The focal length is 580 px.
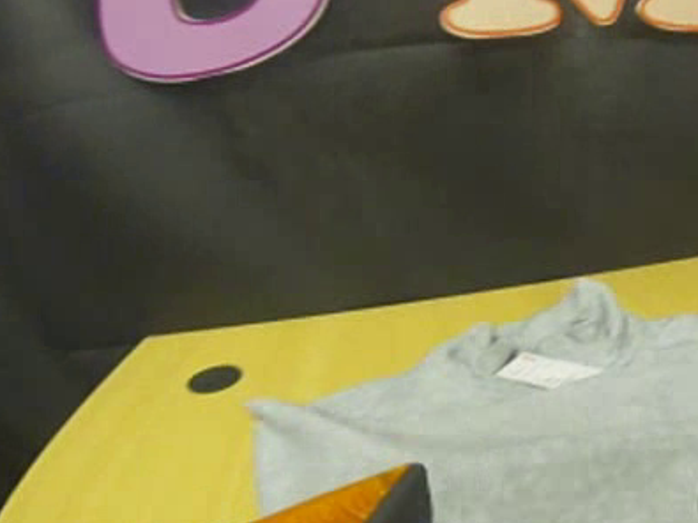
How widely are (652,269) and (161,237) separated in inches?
21.91

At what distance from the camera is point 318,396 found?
0.447 m

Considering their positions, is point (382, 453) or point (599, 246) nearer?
point (382, 453)

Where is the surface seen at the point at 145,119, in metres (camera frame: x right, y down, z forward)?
(-0.235, -0.168, 0.580)

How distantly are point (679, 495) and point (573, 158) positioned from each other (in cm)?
41.5

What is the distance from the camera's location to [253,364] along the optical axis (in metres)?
0.527

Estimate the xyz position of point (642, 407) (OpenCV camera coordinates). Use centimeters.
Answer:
(18.4, 11.1, 31.8)

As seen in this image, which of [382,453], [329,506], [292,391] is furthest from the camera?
[292,391]

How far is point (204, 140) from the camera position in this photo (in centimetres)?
58.1

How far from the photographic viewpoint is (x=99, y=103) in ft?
1.893

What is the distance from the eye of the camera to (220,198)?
60.0 cm

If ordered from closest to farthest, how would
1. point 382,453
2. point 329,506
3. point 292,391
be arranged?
point 329,506 < point 382,453 < point 292,391

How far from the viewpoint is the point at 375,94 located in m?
0.553

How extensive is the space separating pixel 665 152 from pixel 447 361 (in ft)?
1.119

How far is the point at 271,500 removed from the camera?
31.1 cm

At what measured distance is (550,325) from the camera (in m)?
0.450

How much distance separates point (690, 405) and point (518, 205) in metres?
0.322

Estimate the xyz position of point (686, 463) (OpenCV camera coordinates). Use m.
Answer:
(0.176, 0.131, 0.250)

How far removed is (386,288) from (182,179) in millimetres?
263

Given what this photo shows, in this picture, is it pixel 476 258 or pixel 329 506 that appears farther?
pixel 476 258

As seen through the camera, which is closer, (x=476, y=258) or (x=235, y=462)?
(x=235, y=462)

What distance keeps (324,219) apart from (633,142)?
1.110 ft

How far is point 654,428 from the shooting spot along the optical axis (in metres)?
0.292
